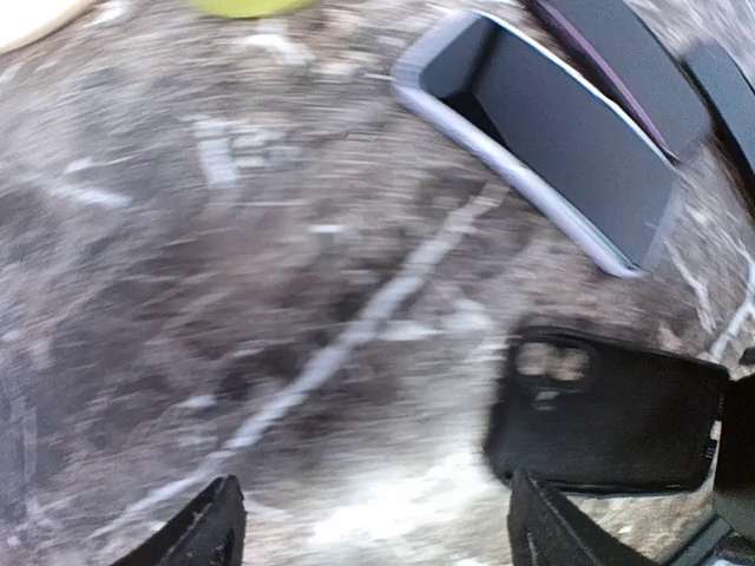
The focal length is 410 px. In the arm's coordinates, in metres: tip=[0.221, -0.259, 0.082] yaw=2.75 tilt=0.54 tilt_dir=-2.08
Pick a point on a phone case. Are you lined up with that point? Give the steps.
Phone case: at (611, 419)
Going straight down, the gripper lands at: (364, 433)
Offset right in the image ≈ 0.120 m
Offset up in the image ≈ -0.005 m (measured parallel to the ground, though from here the point appears above the landing spot)
Image right, in the arm's axes = (cos(yaw), sin(yaw)) = (cos(2.75), sin(2.75)) = (-0.924, 0.382)
Image up, in the arm's axes = (-sin(yaw), cos(yaw)) = (-0.382, -0.924)
Move = offset right · image right + offset up · image up = 0.120 · (-0.924, 0.382) + (-0.005) · (-0.382, -0.924) = (-0.109, 0.050) m
Target = tip + move = (0.221, -0.259) + (-0.109, 0.050) = (0.112, -0.209) m
Length of the move = √((-0.109)² + 0.050²) = 0.120 m
Lined up (within 0.02 m)? 0.120 ≥ 0.02, so no
